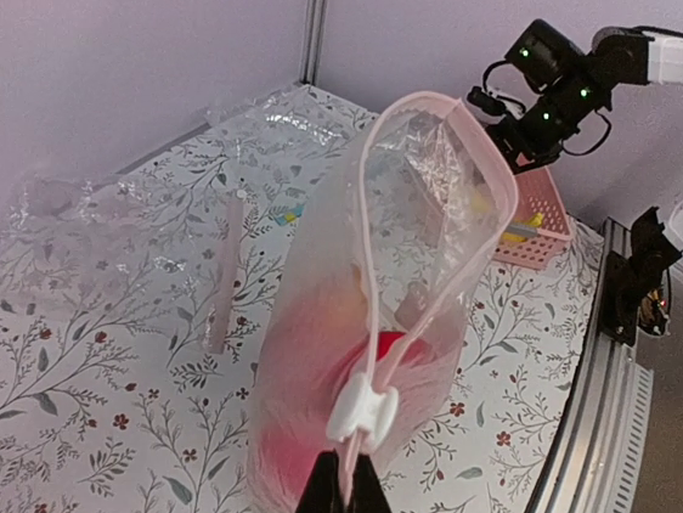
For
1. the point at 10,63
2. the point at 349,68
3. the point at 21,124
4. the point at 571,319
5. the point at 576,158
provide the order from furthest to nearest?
the point at 349,68 → the point at 576,158 → the point at 571,319 → the point at 21,124 → the point at 10,63

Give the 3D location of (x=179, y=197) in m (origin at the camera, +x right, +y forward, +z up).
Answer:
(-0.237, 0.571, 0.086)

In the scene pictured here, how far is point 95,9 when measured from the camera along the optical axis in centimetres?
41.8

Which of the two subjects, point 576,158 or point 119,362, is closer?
point 119,362

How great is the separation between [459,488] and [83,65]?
689 millimetres

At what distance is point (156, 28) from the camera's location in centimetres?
52.2

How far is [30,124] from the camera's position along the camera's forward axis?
428mm

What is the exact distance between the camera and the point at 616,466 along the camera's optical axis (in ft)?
1.24

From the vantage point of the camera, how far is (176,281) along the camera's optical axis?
47.2cm

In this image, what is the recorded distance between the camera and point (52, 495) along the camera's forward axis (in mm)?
281

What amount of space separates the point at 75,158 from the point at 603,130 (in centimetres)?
89.0

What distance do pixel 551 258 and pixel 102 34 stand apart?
0.75 m

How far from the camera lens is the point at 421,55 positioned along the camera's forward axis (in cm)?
75.4

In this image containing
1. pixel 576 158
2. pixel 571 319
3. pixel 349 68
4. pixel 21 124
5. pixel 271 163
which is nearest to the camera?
pixel 21 124

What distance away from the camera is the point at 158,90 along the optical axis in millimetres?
594

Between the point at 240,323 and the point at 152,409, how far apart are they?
136mm

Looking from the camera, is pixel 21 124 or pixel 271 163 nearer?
pixel 21 124

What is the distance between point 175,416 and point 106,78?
1.547ft

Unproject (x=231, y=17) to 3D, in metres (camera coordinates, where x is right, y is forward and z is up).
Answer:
(-0.195, 0.633, 0.422)

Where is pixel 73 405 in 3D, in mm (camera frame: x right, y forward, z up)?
(-275, 346, -153)

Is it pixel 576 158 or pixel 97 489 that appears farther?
pixel 576 158

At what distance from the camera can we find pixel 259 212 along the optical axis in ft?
1.88

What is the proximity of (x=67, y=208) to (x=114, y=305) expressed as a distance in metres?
0.19
